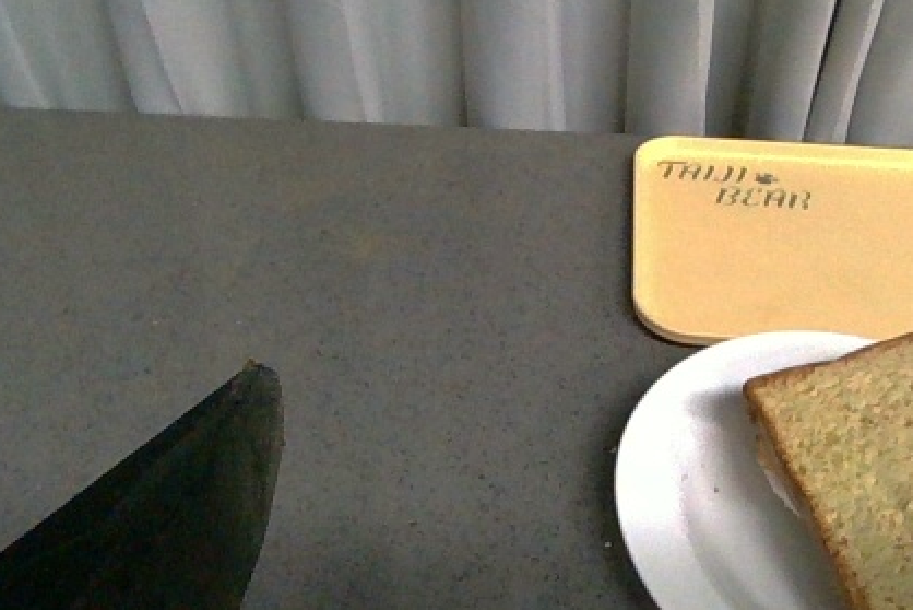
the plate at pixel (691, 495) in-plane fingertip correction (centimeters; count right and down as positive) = [5.3, 22.1]
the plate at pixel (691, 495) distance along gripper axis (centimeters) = 18.5
